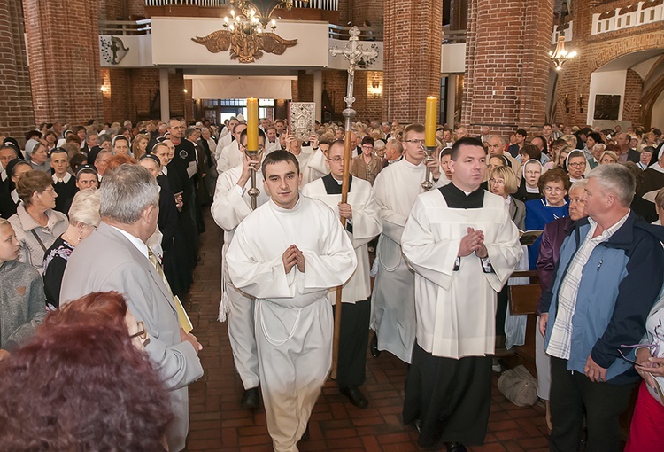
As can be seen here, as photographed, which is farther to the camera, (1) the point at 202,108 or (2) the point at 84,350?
(1) the point at 202,108

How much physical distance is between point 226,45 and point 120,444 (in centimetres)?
2100

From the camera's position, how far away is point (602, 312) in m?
3.23

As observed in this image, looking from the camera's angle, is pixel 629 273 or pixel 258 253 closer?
pixel 629 273

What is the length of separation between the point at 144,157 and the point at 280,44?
16.1 metres

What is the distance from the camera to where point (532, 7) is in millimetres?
9383

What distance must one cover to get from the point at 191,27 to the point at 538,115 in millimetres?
14519

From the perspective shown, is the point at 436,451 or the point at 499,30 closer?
the point at 436,451

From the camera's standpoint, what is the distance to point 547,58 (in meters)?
10.1

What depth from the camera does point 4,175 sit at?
291 inches

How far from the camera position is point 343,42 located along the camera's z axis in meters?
21.0

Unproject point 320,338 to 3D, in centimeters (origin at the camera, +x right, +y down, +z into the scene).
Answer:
(-8, 74, 377)

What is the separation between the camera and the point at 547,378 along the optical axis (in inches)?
171

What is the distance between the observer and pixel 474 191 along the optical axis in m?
3.96

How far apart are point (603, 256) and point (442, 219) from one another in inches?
42.4

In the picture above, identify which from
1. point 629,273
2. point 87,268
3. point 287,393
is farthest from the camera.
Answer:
point 287,393

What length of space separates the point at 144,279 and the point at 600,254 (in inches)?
97.0

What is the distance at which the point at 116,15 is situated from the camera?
24969mm

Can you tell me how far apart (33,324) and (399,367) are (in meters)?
3.31

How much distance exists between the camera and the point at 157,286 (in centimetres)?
254

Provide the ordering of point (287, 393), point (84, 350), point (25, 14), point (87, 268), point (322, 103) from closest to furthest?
point (84, 350) < point (87, 268) < point (287, 393) < point (25, 14) < point (322, 103)

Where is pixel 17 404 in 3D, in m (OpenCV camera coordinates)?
(-0.66, 0.37, 1.19)

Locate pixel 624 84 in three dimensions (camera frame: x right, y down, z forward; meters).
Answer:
(10.69, -5.16, 20.73)
